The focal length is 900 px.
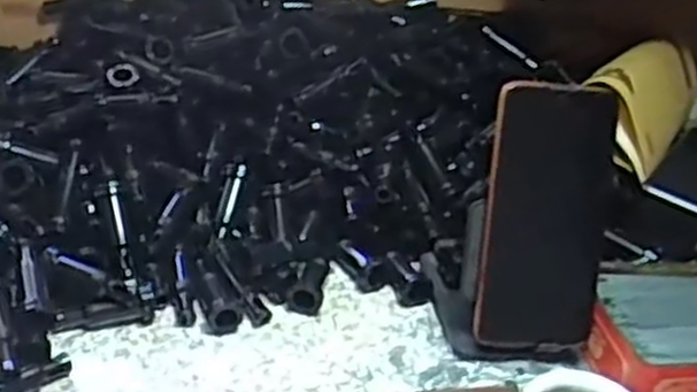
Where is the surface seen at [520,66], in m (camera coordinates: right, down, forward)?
(0.154, -0.118, 0.831)

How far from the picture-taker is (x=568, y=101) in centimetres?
59.7

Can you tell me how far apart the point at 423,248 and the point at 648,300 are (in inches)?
6.34

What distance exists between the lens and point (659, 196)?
2.314 feet

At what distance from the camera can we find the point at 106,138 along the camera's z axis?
653mm

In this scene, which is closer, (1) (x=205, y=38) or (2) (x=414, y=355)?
(2) (x=414, y=355)

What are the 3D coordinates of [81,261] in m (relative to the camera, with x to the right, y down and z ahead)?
(-0.179, 0.044, 0.589)

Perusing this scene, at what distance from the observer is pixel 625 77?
756 millimetres

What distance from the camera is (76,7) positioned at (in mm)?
762

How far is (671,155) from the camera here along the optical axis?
0.769 metres

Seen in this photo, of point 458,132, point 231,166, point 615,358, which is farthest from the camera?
point 458,132

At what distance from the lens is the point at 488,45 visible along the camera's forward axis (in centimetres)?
84.7

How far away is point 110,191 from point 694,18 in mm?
694

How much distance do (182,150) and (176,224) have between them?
7.0 cm

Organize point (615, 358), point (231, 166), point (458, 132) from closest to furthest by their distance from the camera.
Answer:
point (615, 358) < point (231, 166) < point (458, 132)

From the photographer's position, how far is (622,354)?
0.578 m

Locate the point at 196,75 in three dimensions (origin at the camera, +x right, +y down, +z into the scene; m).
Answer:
(-0.121, -0.095, 0.701)

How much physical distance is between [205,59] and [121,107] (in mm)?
94

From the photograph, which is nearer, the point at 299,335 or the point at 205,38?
the point at 299,335

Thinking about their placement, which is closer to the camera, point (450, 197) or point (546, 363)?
point (546, 363)

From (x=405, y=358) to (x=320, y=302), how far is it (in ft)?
0.228

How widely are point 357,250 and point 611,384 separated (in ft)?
0.654

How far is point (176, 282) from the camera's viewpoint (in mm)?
616
